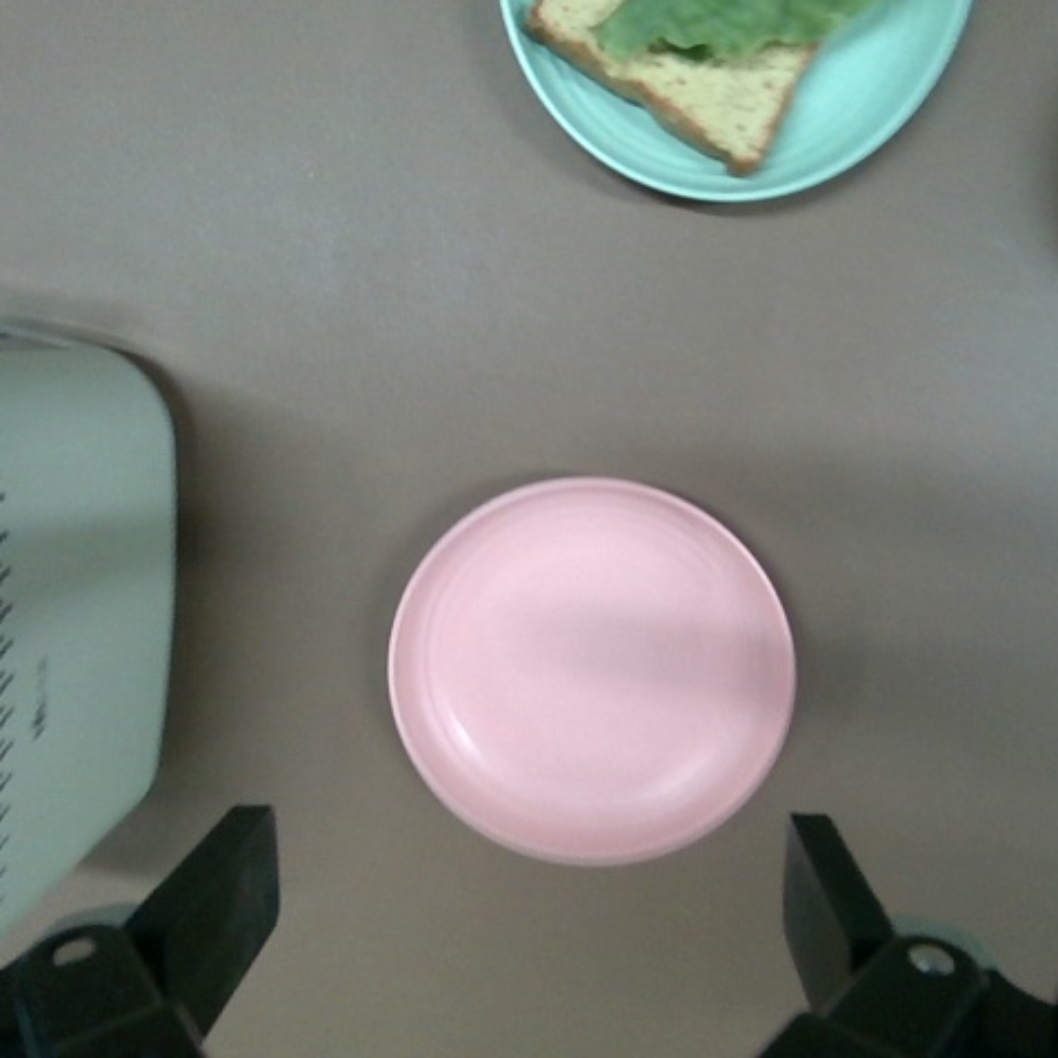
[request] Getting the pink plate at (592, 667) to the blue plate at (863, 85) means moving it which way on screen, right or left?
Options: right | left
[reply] right
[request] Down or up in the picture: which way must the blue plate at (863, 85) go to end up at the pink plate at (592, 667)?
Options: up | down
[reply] down
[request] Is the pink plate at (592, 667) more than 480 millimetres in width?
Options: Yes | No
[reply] No
